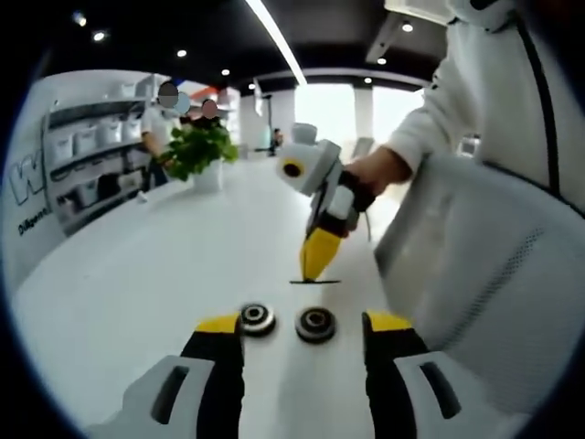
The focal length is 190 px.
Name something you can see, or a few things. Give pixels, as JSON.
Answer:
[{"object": "rubber ring", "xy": [315, 281]}]

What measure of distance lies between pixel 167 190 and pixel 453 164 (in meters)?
1.18

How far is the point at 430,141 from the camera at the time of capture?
243 millimetres

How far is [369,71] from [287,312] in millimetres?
5068

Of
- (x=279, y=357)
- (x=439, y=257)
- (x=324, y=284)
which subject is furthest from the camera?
(x=324, y=284)

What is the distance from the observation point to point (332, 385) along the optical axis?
0.13 m

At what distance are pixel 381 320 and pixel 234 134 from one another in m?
4.87

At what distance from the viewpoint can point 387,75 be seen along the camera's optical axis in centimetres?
328.1

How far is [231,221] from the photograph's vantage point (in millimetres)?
462

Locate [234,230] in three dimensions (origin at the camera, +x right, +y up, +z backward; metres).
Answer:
(-0.143, -0.014, -0.417)

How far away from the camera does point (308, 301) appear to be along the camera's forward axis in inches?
9.04

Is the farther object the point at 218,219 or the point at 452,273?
the point at 218,219

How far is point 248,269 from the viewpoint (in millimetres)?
291

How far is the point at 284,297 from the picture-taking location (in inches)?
9.31

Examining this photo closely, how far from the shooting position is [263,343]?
17.4 cm

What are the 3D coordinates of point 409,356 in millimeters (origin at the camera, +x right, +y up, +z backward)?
(44, -53, -55)

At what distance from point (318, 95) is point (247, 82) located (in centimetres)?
186.8

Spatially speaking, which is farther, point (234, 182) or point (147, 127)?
point (147, 127)
